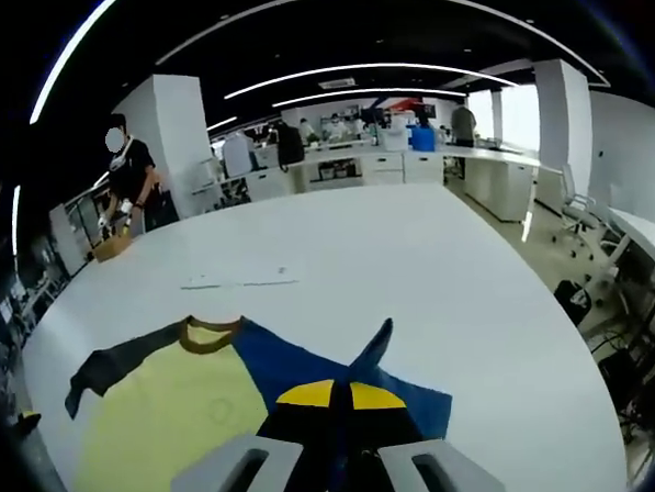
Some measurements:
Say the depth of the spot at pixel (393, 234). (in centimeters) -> Roughly 47.1 cm
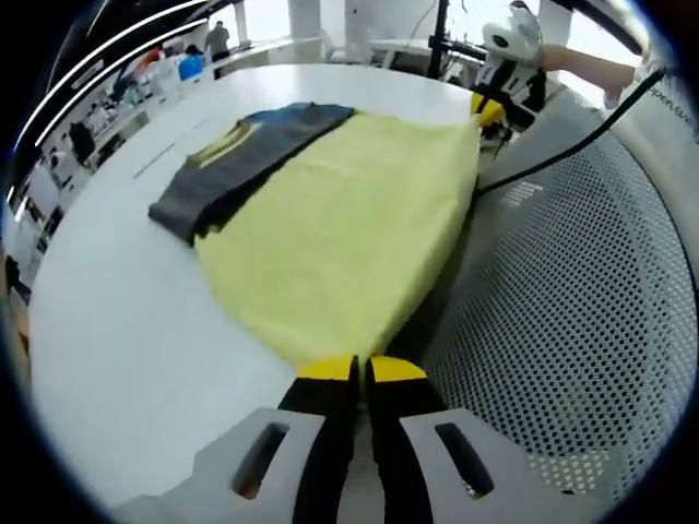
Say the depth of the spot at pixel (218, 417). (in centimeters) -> Roughly 12.3 cm
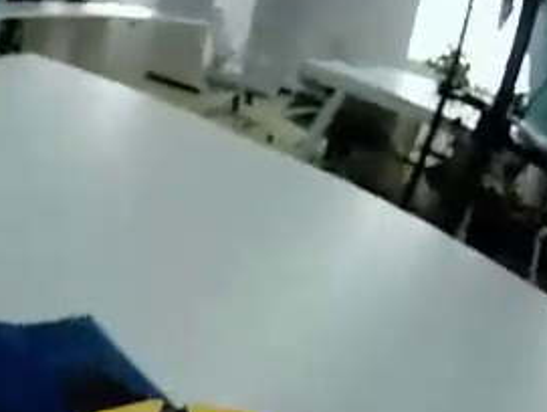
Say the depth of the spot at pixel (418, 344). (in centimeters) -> Roughly 29.5 cm
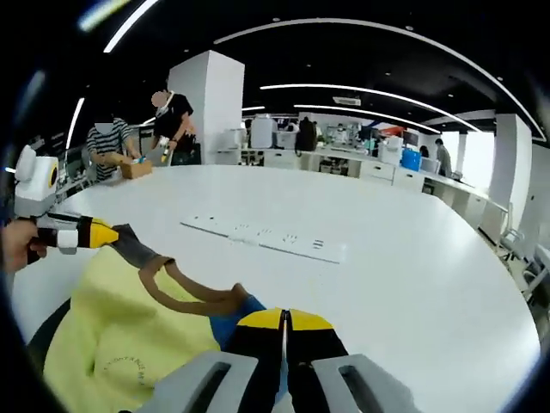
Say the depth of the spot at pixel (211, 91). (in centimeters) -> Roughly 212.1 cm
